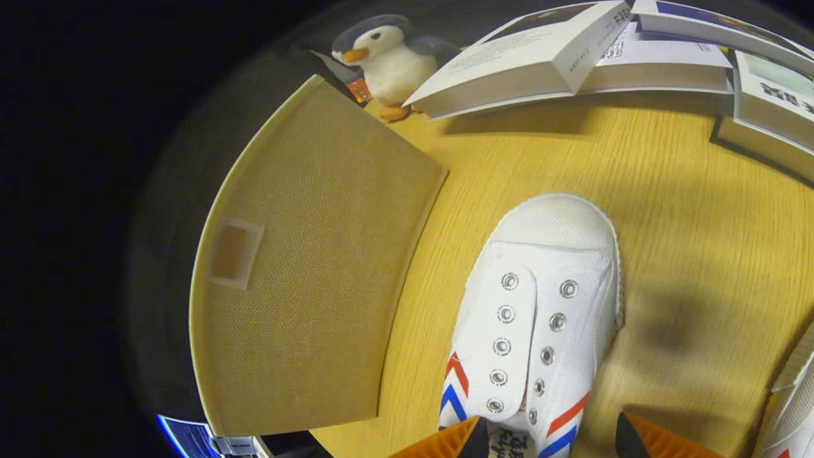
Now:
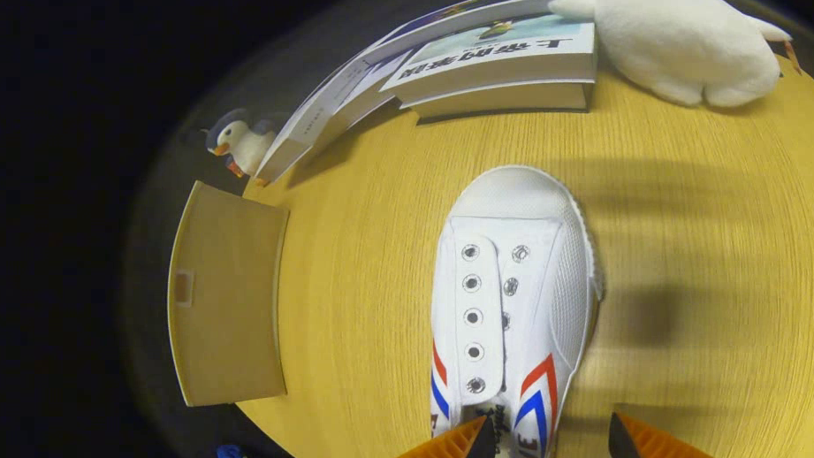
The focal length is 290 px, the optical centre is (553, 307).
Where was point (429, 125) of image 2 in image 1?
[731, 153]
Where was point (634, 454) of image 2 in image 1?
on the gripper
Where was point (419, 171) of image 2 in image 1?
[736, 219]
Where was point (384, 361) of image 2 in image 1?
hidden
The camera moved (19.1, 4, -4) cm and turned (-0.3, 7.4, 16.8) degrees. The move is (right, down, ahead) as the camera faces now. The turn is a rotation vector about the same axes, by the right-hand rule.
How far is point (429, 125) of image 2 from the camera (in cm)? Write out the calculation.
Match in image 1: (731, 153)
Lens distortion: too large to triangulate
Depth by eye ~ 21.1 cm
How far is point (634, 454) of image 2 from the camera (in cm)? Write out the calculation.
Match in image 1: it moves with the camera, so can't triangulate
Depth by eye ~ 10.2 cm
